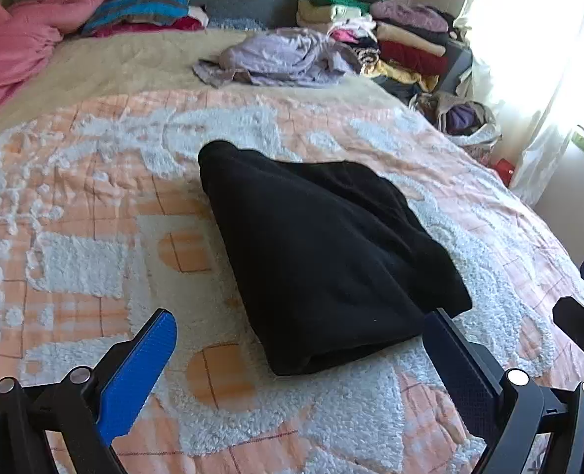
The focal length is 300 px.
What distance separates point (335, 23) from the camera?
4.469ft

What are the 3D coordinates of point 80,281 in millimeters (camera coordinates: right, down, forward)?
(-185, 40, 217)

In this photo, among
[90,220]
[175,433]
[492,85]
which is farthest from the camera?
[492,85]

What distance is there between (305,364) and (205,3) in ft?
6.537

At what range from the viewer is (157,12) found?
1.113 m

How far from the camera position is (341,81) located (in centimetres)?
86.9

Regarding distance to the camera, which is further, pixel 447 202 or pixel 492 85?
pixel 492 85

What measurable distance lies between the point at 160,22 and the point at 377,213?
1568 mm

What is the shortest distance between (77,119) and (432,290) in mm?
550

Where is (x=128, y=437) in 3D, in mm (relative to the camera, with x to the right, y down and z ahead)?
(-105, 129, 143)

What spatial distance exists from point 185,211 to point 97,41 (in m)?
1.314

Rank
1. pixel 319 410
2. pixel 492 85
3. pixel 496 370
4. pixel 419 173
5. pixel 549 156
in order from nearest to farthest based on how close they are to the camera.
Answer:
1. pixel 496 370
2. pixel 319 410
3. pixel 419 173
4. pixel 549 156
5. pixel 492 85

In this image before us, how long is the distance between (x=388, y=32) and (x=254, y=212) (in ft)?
5.751

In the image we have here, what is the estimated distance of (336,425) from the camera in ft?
0.590

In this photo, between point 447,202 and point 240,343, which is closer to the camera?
point 240,343

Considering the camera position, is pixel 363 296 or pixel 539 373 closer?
pixel 363 296

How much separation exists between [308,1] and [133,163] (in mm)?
1871

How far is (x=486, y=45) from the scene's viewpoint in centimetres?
136.2

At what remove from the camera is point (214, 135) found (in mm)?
435

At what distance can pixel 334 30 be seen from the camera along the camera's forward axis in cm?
137.8

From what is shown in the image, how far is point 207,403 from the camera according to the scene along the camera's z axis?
176mm

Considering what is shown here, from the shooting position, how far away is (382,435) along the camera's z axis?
0.179 meters

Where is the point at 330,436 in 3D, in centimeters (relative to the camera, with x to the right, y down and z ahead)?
(2.6, 13.6, 17.4)
